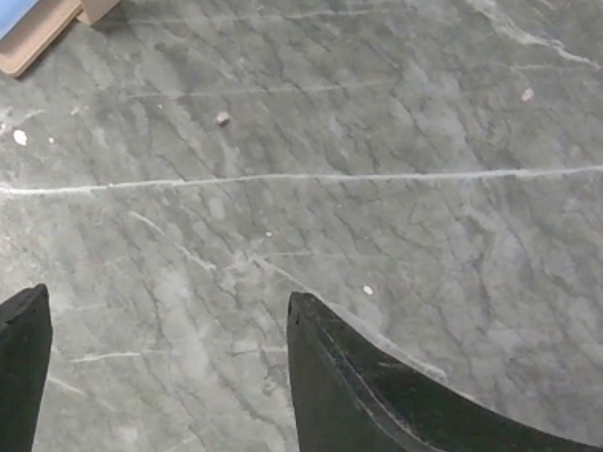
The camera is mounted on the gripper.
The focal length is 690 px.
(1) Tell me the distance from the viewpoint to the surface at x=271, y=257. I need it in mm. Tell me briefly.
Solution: Measured from the camera, the surface at x=271, y=257 is 304 mm away.
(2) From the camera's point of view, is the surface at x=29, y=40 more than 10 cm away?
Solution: yes
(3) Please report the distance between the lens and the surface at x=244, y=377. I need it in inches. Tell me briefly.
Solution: Seen from the camera, the surface at x=244, y=377 lies at a depth of 11.7 in.
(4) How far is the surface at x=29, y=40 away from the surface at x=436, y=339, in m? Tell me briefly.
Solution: Straight-line distance, the surface at x=29, y=40 to the surface at x=436, y=339: 0.226 m.
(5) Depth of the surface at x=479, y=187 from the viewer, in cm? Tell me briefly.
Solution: The distance from the camera to the surface at x=479, y=187 is 30.9 cm.
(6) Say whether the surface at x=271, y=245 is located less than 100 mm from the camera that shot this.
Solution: no
